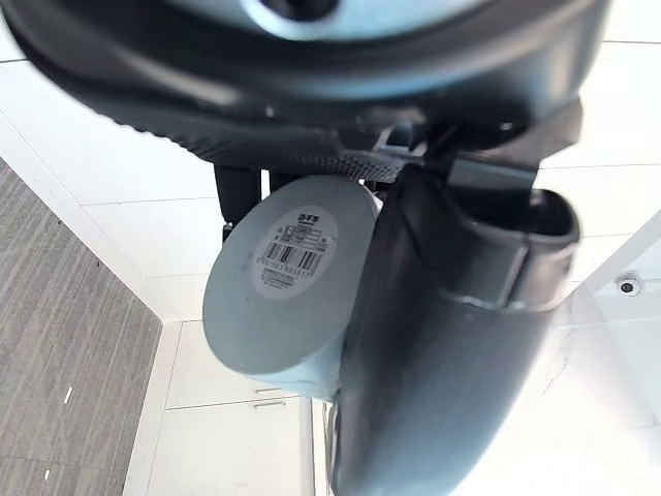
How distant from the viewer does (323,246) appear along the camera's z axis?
0.330 ft

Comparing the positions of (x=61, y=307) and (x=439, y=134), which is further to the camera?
(x=61, y=307)

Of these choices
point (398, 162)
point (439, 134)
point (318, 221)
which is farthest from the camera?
point (318, 221)

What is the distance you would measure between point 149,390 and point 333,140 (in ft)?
5.817

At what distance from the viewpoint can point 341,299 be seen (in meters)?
0.088

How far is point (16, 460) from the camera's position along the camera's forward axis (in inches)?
32.42

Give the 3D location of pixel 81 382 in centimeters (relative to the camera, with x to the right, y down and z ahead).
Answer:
(-91.5, 43.0, 109.4)

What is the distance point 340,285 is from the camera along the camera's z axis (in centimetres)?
9.1

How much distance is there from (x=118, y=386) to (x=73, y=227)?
2.141 ft

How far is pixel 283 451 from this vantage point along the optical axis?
1.277 metres

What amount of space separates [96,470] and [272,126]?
1552 mm

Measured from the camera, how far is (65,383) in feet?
3.376

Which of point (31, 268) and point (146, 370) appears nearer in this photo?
point (31, 268)

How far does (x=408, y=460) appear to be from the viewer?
7.3 cm

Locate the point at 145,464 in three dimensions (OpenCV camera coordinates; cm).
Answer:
(-80.9, 83.5, 127.9)

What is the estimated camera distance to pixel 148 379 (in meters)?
1.480

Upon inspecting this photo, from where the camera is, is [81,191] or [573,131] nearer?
[573,131]

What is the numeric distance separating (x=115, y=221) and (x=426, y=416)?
4.304 ft

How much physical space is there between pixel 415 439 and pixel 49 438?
4.434 ft

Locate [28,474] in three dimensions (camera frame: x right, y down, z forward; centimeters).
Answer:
(-87.8, 60.0, 84.9)

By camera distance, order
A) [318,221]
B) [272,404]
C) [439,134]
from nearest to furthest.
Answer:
[439,134] → [318,221] → [272,404]

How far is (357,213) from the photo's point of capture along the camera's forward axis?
0.101m

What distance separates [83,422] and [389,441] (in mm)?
1453
